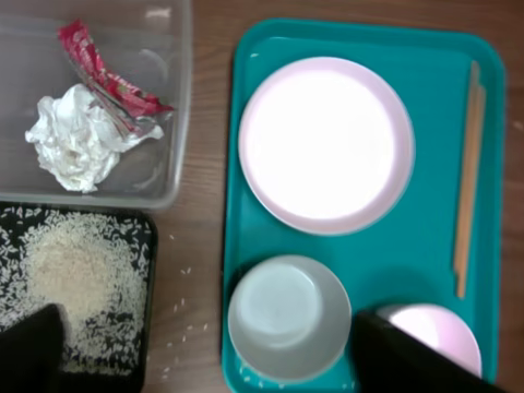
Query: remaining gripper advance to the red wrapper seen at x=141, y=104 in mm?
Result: 278 mm
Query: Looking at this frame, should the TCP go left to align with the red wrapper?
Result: yep
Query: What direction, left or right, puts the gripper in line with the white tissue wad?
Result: left
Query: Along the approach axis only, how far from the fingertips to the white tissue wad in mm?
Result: 244 mm
